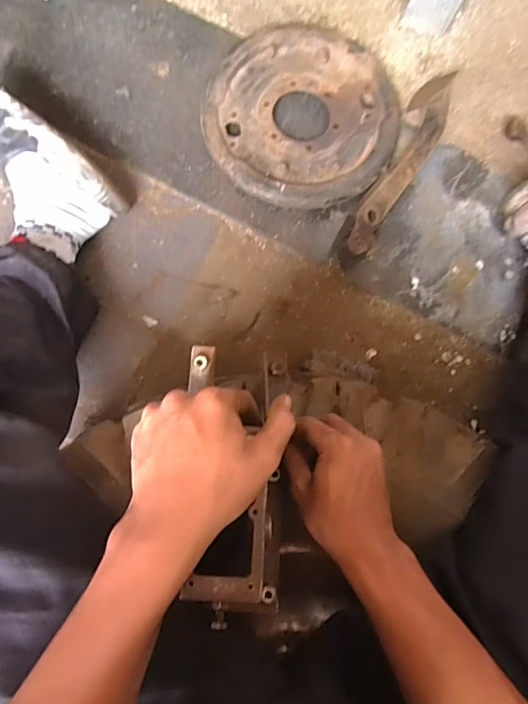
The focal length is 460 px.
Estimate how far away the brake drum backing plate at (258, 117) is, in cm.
69.5
